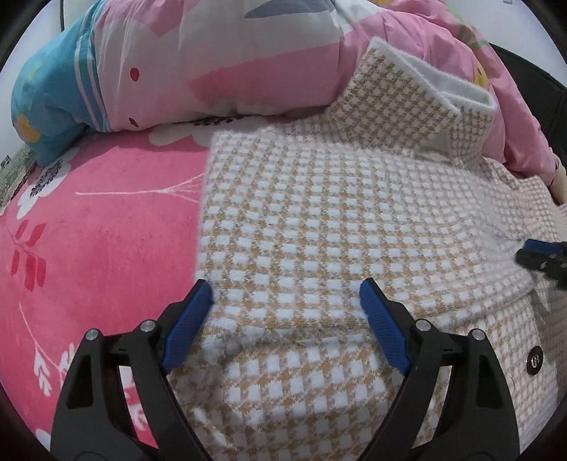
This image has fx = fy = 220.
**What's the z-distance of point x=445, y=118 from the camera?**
17.0 centimetres.

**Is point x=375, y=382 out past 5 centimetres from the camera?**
Yep.

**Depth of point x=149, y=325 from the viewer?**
6.7 centimetres.

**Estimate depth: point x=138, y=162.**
23.2 centimetres.

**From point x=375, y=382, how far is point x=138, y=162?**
32.7 centimetres.

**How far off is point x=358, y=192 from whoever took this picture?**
16.3 centimetres.

